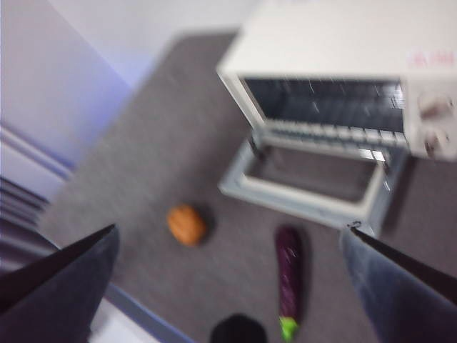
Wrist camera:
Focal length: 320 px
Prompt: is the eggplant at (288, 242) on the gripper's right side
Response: Yes

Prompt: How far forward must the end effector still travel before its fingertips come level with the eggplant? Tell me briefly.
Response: About 13.1 inches, forward only.

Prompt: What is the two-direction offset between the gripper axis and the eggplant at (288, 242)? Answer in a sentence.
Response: It's 3.4 inches to the right and 8.7 inches down in the gripper's frame.

